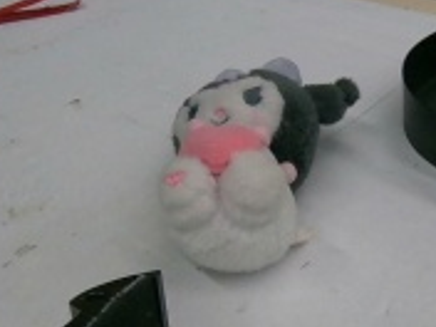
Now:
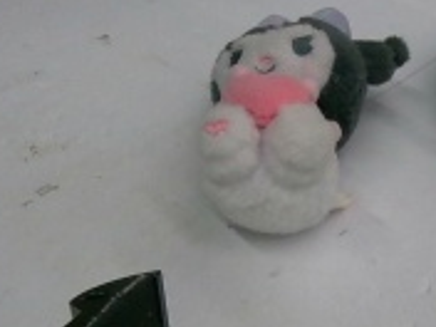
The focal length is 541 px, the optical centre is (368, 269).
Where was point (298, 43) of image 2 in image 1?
[248, 94]
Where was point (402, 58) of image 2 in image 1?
[352, 97]
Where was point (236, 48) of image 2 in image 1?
[193, 103]
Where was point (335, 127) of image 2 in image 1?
[289, 168]
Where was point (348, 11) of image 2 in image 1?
[299, 58]
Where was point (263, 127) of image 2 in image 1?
[218, 175]
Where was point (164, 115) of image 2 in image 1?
[134, 169]
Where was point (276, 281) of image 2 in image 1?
[243, 316]
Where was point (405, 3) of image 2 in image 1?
[358, 44]
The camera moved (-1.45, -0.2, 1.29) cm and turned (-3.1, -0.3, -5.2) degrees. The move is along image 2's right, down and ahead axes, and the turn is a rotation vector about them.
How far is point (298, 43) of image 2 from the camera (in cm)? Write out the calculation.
In image 1: (248, 94)
Lens distortion: small
Without the rotation = (248, 94) rotated by (3.1, 0.3, 5.2) degrees = (267, 51)
Disparity in x = 267 - 298 = -31 px
Pixels from centre = 267 - 368 = -101 px
Depth = (focal length × move right - pixels from centre × move ahead) / disparity = (541 × (-1.45) - (-101) × 1.29) / (-31) = (-784.45 - (-130.29)) / (-31) = -654.16 / (-31) = 21.1 cm
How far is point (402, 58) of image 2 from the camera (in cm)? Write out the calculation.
In image 1: (352, 97)
Lens distortion: small
Without the rotation = (352, 97) rotated by (3.1, 0.3, 5.2) degrees = (372, 64)
Disparity in x = 372 - 402 = -30 px
Pixels from centre = 372 - 368 = 4 px
Depth = (focal length × move right - pixels from centre × move ahead) / disparity = (541 × (-1.45) - 4 × 1.29) / (-30) = (-784.45 - 5.16) / (-30) = -789.61 / (-30) = 26.3 cm
